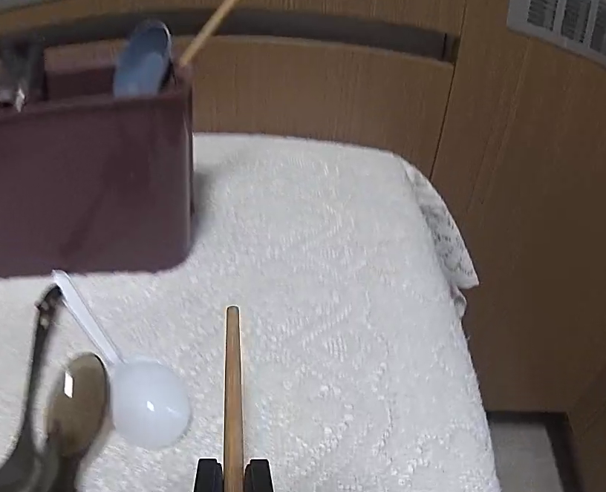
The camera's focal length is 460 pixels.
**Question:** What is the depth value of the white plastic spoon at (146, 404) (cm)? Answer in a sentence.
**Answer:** The estimated depth of the white plastic spoon at (146, 404) from the camera is 17.3 centimeters.

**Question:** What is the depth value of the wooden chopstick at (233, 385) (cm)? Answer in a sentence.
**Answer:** The estimated depth of the wooden chopstick at (233, 385) from the camera is 15.9 centimeters.

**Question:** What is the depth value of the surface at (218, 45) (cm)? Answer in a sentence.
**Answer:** The estimated depth of the surface at (218, 45) from the camera is 37.3 centimeters.

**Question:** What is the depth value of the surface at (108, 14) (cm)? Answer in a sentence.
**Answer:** The estimated depth of the surface at (108, 14) from the camera is 34.5 centimeters.

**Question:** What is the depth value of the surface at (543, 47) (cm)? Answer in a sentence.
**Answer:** The estimated depth of the surface at (543, 47) from the camera is 36.1 centimeters.

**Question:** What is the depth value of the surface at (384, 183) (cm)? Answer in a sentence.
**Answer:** The estimated depth of the surface at (384, 183) from the camera is 36.4 centimeters.

